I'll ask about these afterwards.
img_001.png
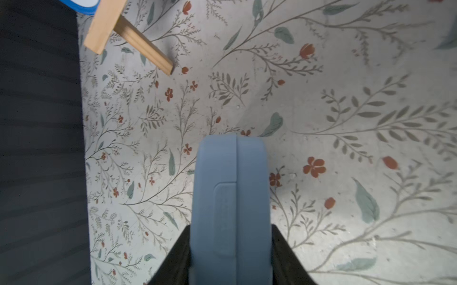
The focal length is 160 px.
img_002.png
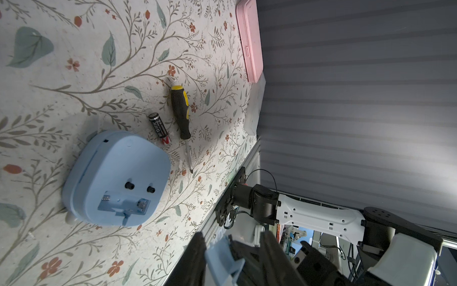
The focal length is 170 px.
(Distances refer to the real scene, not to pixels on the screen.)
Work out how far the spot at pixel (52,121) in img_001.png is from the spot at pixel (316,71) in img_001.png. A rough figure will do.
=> 53 centimetres
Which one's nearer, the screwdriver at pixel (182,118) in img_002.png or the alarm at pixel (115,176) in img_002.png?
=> the alarm
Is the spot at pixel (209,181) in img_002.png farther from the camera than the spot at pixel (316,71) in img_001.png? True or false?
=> true
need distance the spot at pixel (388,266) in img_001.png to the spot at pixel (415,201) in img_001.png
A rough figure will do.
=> 5 centimetres
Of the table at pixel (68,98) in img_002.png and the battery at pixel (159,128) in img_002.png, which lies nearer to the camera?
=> the table
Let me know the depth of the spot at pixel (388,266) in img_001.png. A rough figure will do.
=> 11 centimetres
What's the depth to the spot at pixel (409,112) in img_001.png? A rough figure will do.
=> 11 centimetres
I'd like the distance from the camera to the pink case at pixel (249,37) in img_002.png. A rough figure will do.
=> 45 centimetres
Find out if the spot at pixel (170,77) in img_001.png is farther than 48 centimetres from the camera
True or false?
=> false
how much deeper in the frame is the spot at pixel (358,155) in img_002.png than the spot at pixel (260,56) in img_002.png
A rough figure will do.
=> 9 centimetres
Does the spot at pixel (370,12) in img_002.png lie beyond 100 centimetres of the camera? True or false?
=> false
